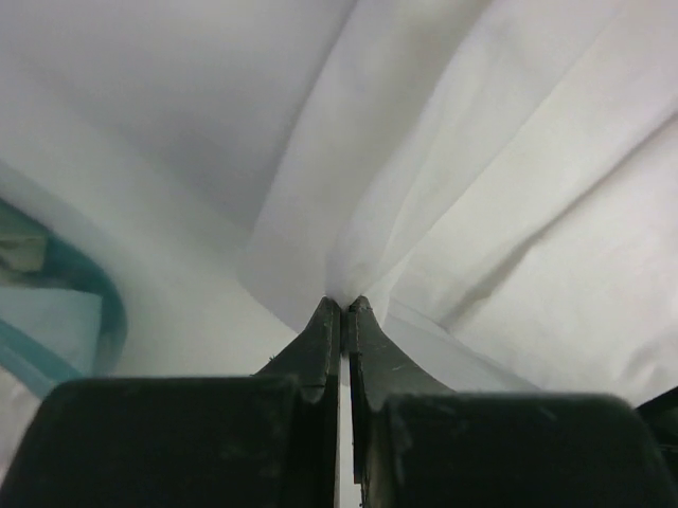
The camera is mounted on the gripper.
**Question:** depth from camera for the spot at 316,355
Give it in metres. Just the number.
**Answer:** 0.091

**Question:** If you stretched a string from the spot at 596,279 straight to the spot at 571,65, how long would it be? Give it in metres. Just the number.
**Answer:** 0.106

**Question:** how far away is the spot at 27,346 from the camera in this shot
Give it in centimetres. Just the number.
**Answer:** 15.6

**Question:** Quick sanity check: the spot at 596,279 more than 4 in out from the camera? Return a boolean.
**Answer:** true

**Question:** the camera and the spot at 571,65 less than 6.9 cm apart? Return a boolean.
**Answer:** false

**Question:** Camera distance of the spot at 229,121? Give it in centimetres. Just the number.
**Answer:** 18.2

